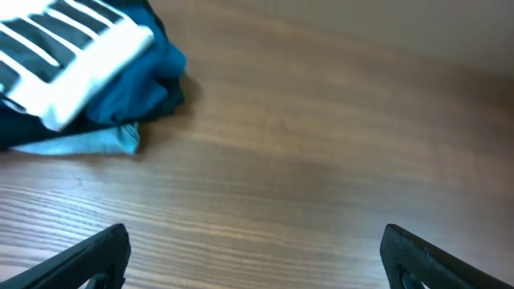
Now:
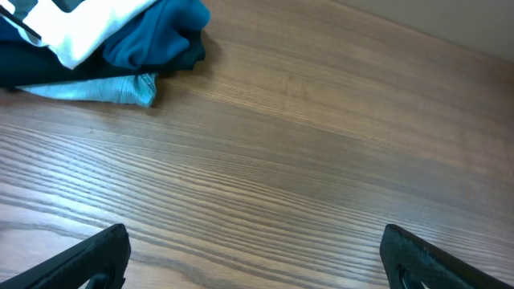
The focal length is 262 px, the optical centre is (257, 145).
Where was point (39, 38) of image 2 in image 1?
[24, 109]
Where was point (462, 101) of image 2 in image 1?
[434, 116]
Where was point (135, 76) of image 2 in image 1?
[118, 127]
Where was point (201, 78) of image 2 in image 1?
[183, 118]
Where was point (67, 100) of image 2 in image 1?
[55, 155]
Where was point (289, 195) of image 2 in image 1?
[272, 227]
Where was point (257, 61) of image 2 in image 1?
[235, 96]
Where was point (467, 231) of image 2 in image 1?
[443, 245]
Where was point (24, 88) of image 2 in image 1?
[16, 148]
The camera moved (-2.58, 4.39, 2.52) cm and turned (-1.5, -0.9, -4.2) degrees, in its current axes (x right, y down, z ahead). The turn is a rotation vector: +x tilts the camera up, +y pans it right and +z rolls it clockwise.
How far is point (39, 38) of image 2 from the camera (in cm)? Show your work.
In image 1: (24, 109)
Lens distortion: small
With the camera's turn undone = (24, 109) rotated by (1.5, 0.9, 4.2) degrees = (34, 86)
Disparity in y = 86 - 38 = 48 px
Pixels from centre = 86 - 145 = -59 px
Depth = (focal length * move down - pixels from centre * move ahead) / disparity = (262 * 4.39 - (-59) * 2.52) / 48 = (1150.18 - (-148.68)) / 48 = 1298.86 / 48 = 27.1 cm
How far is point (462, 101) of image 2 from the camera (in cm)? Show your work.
In image 1: (434, 116)
Lens distortion: small
With the camera's turn undone = (434, 116) rotated by (1.5, 0.9, 4.2) degrees = (442, 122)
Disparity in y = 122 - 101 = 21 px
Pixels from centre = 122 - 145 = -23 px
Depth = (focal length * move down - pixels from centre * move ahead) / disparity = (262 * 4.39 - (-23) * 2.52) / 21 = (1150.18 - (-57.96)) / 21 = 1208.14 / 21 = 57.5 cm
